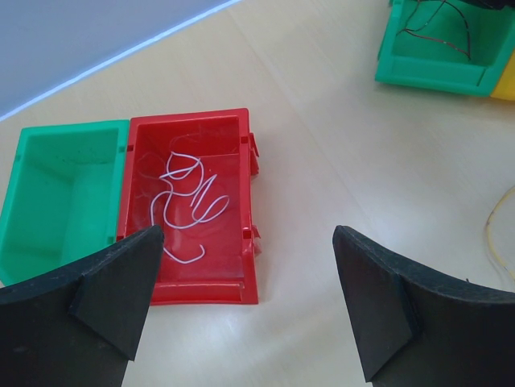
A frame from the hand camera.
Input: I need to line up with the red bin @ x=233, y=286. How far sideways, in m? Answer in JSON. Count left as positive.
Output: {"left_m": 0.017}
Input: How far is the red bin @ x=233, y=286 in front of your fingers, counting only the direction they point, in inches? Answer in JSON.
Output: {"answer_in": 1.4}
